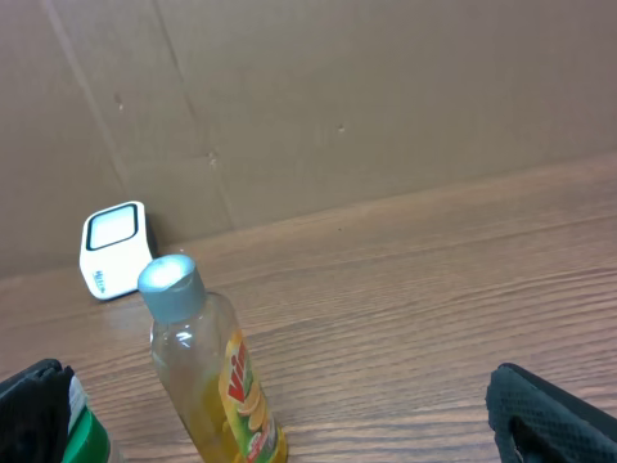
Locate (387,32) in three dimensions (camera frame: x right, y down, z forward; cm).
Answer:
(9.9, -24.9, 52.4)

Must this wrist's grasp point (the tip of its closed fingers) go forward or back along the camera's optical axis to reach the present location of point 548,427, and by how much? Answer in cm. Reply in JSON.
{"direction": "back", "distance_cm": 1.9}

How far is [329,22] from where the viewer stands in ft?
1.705

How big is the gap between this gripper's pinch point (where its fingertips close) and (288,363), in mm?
280

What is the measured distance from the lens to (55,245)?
2.249 ft

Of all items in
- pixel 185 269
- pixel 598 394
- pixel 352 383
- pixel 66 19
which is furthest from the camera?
pixel 66 19

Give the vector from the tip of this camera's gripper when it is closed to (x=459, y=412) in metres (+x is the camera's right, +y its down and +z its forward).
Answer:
(0.106, 0.088, 0.191)

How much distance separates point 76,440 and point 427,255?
0.362 metres

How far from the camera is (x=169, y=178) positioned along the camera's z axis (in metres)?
0.622

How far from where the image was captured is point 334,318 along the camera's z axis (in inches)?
15.86

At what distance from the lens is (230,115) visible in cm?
57.6

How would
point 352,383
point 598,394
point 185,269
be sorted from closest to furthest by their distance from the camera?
point 185,269 → point 598,394 → point 352,383

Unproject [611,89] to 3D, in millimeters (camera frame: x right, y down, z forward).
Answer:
(389, -183, 549)

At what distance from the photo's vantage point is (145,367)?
15.82 inches

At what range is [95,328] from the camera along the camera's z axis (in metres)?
0.487

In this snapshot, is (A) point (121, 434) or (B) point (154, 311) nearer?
(B) point (154, 311)

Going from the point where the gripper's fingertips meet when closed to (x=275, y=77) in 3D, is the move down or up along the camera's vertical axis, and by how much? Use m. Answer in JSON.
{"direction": "up", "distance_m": 0.239}

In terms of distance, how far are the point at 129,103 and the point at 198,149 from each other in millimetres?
113

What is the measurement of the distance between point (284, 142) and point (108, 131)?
0.843 ft

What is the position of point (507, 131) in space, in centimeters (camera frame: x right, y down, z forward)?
(27.0, -13.6, 57.8)

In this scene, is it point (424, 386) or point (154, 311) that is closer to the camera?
point (154, 311)

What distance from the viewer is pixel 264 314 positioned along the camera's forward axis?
43.6cm

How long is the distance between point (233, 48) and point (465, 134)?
0.334 metres

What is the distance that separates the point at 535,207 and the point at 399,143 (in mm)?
191

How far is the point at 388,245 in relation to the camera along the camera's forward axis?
501mm

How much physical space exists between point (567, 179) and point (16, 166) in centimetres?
79.0
